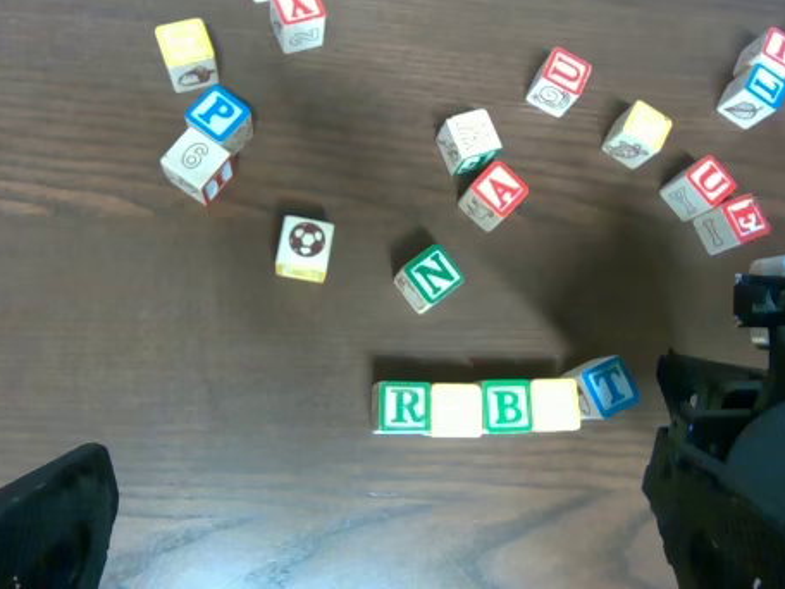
[request] To center the gripper's aim on the blue-bordered cube near (217, 114), which vertical direction in the camera picture?
[reply] The gripper should go up.
[request] Lateral shift needed to align the end effector with the blue-bordered cube near (217, 114)? Measure in centimeters.
[reply] 9.9 centimeters left or so.
[request] what's the side-to-side gap from the fingers to the pale block near (455, 398)
Measure in centimeters.
[reply] Something like 4.4 centimeters right.
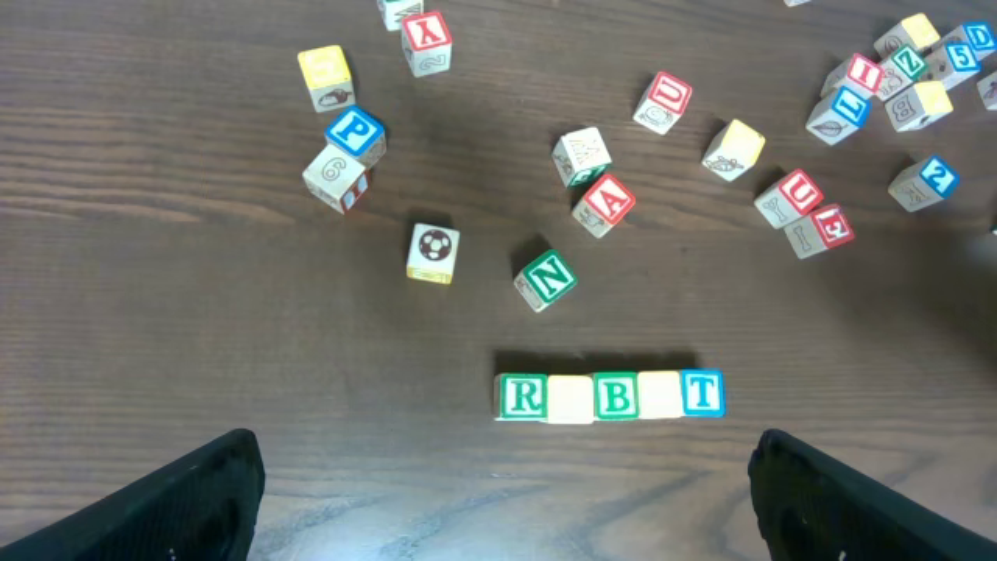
[request] To center the gripper's aim on the blue-bordered cube near (354, 133), which vertical direction in the camera picture?
[reply] The gripper should go up.
[request] Lateral shift needed to align the end effector with the blue-bordered cube near (354, 133)? Measure in centimeters.
[reply] 9.9 centimeters left or so.
[request] what's the side-to-side gap from the fingers to the yellow-faced block near (569, 388)
Measure in centimeters.
[reply] Something like 4.4 centimeters right.
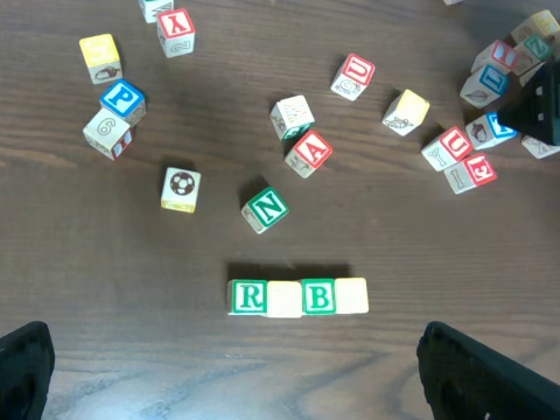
[request] To center the gripper's aim on the cube near (355, 74), which vertical direction in the camera picture?
[reply] The gripper should go up.
[request] Lateral shift needed to align the end effector with the pale block near (285, 291)? Measure in centimeters.
[reply] 4.6 centimeters right or so.
[request] what's the side-to-side gap from the fingers to the cube near (355, 74)
Measure in centimeters.
[reply] Something like 12.6 centimeters right.
